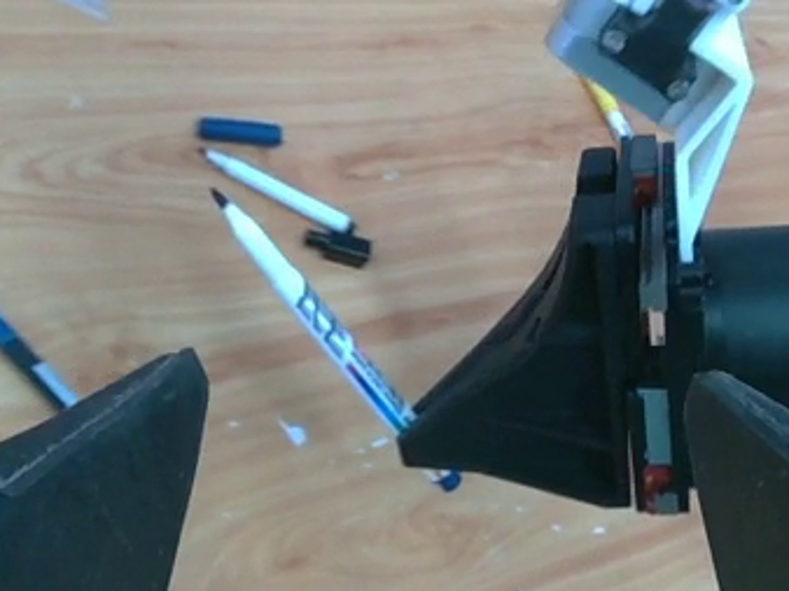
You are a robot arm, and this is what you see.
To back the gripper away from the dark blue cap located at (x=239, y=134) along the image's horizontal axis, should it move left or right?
Right
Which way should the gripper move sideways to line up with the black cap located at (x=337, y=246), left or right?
Left
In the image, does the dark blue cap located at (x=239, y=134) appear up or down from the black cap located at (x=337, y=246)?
Up
